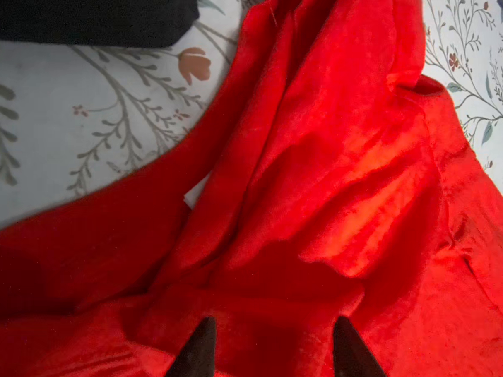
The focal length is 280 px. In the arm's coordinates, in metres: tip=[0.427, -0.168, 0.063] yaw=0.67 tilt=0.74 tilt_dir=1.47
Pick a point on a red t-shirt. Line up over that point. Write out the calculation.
Red t-shirt: at (348, 183)
Where the gripper would land: (246, 316)
Gap right in the picture ≈ 0.077 m
Gap up in the picture ≈ 0.049 m
Picture right, in the arm's axes = (cos(yaw), sin(yaw)) = (cos(0.67), sin(0.67)) = (0.784, 0.621)
Picture up, in the arm's axes = (-sin(yaw), cos(yaw)) = (-0.621, 0.784)
Move = gap right × picture right + gap up × picture up = 0.077 × (0.784, 0.621) + 0.049 × (-0.621, 0.784) = (0.030, 0.086) m
Goal = tip + move = (0.427, -0.168) + (0.030, 0.086) = (0.457, -0.082) m
Distance to move = √(0.030² + 0.086²) = 0.091 m
Lined up before the move (within 0.02 m)? 0.091 ≥ 0.02, so no
